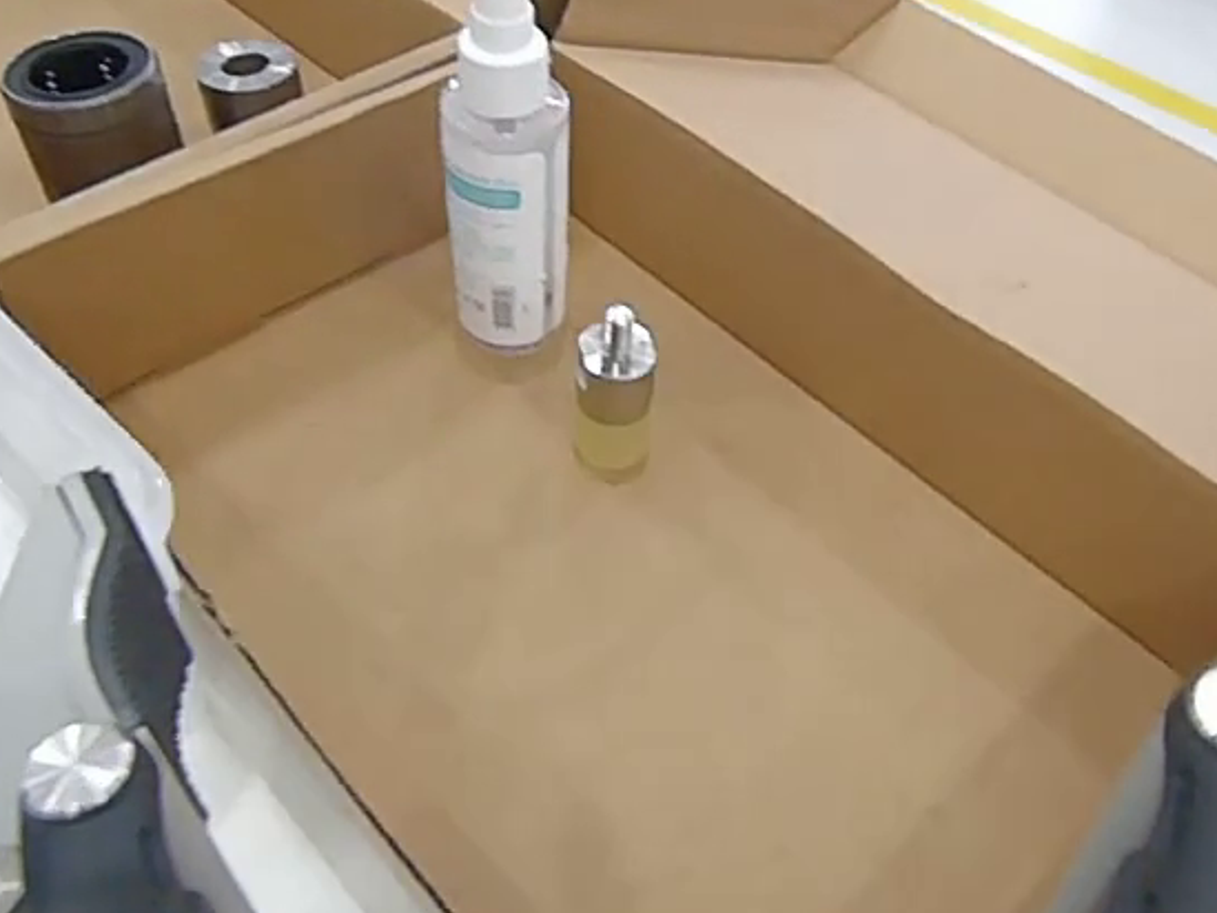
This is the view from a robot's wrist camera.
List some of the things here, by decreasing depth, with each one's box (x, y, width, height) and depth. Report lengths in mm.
1. small metal cylinder: [197, 40, 107, 91]; 404 mm
2. small metal cylinder: [2, 31, 180, 168]; 354 mm
3. small metal cylinder: [574, 304, 84, 175]; 327 mm

